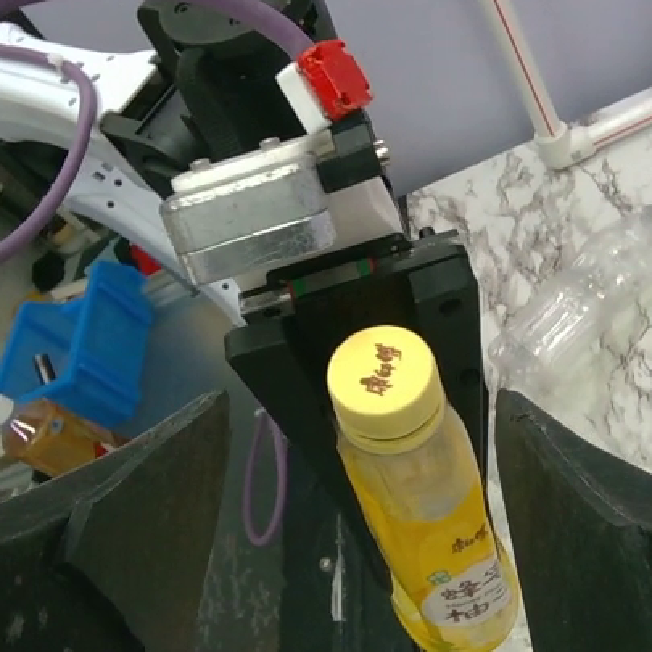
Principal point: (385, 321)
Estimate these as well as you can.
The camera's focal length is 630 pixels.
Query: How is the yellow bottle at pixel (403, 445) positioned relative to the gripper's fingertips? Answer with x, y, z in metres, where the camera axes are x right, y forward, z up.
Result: (0.011, 0.022, -0.014)
